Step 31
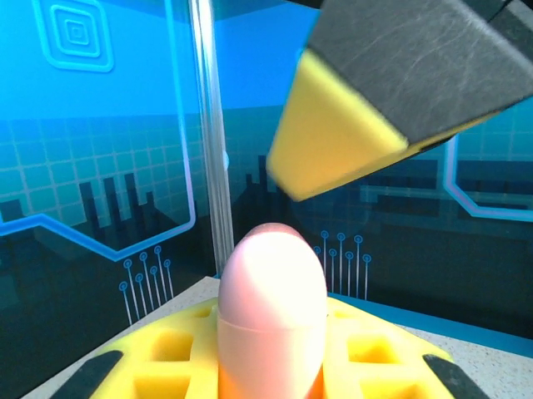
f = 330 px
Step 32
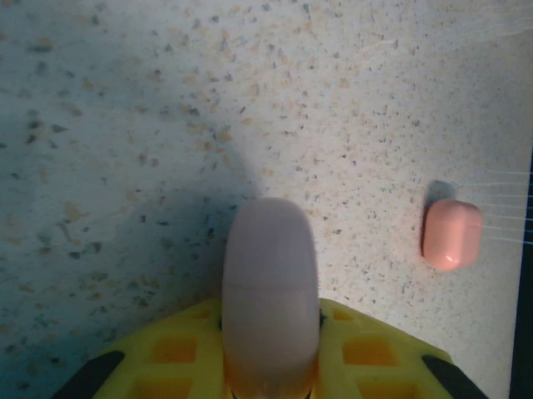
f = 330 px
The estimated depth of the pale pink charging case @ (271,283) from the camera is 6.5 centimeters.
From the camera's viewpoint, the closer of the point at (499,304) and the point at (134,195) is the point at (134,195).
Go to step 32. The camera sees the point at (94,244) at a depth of 7.3 centimeters.
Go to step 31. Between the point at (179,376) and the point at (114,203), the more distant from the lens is the point at (114,203).
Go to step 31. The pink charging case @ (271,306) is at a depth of 5.4 centimeters.
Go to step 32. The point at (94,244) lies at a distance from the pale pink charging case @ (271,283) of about 4.1 centimeters.
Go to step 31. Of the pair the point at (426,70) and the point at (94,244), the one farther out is the point at (94,244).
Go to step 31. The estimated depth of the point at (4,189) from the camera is 45.0 centimeters.
